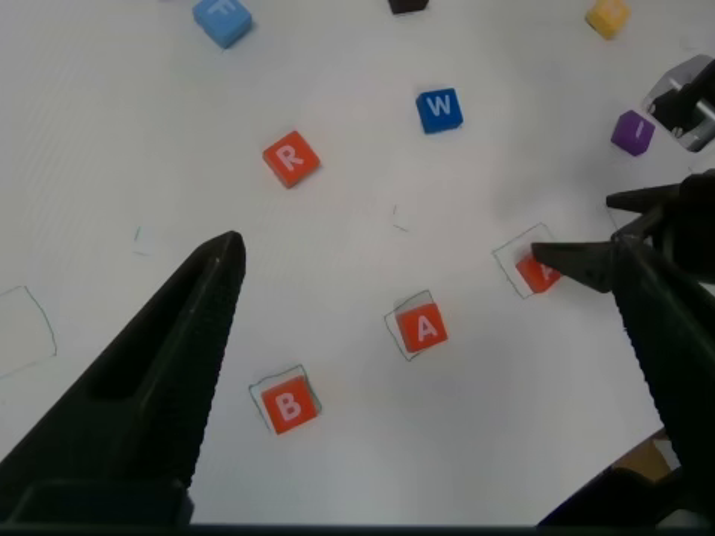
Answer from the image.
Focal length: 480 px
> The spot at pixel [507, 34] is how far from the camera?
16.5 inches
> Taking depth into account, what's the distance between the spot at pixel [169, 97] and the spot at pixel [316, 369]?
8.8 inches
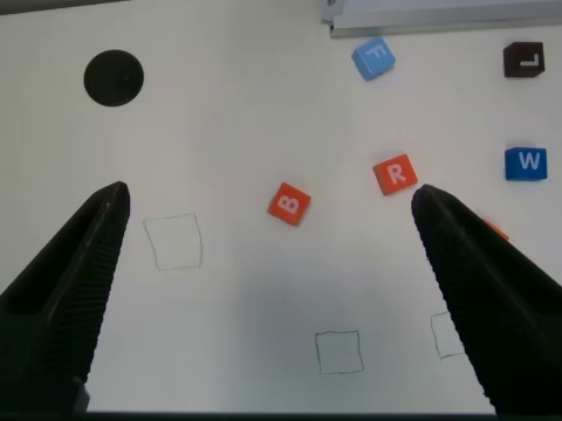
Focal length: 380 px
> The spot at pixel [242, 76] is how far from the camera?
14.5 inches
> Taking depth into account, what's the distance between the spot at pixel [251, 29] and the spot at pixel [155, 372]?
13.4 inches
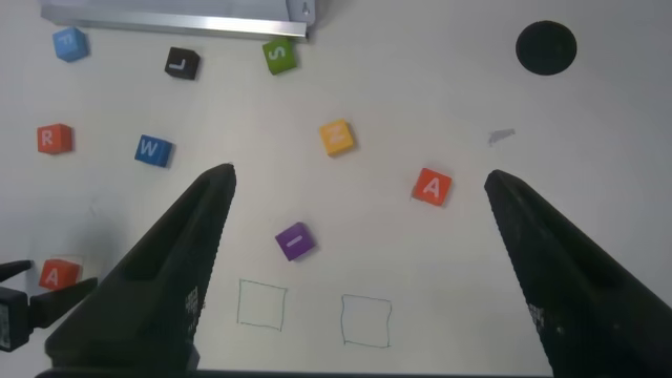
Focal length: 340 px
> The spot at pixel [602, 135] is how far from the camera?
13.3 inches
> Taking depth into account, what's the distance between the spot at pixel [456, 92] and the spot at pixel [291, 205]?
8.3 inches
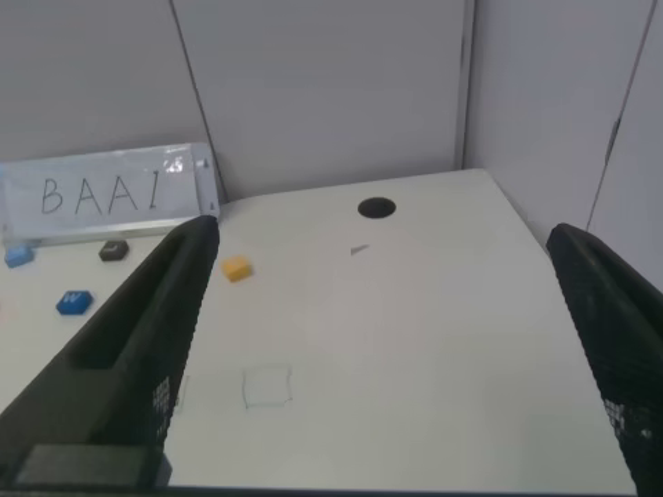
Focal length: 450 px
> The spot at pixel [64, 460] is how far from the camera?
2.4 inches
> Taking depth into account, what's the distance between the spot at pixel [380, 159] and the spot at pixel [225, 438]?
20.0 inches
